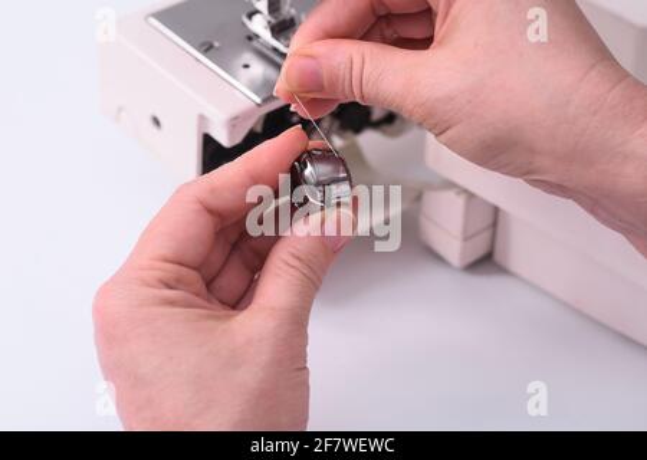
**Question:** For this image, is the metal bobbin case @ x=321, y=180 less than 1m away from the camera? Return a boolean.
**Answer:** True

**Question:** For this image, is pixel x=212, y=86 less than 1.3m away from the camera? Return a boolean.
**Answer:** True

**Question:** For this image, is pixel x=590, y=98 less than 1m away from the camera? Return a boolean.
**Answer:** True

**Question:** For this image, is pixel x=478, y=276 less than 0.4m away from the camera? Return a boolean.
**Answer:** False

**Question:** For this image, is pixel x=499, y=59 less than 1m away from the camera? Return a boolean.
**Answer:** True

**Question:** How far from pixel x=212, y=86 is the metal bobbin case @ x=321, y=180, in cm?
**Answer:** 7.2cm.

